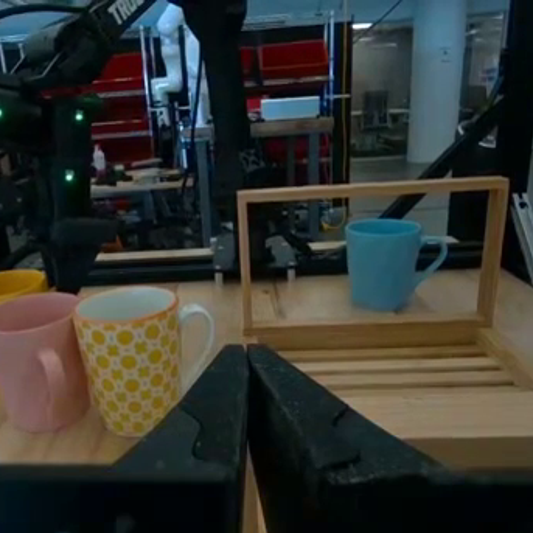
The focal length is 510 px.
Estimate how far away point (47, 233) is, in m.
0.48
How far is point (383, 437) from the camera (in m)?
0.07
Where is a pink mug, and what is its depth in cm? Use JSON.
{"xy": [45, 398], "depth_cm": 41.2}
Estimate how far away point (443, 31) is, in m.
4.21
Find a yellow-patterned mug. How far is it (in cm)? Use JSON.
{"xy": [143, 367], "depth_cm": 38.3}
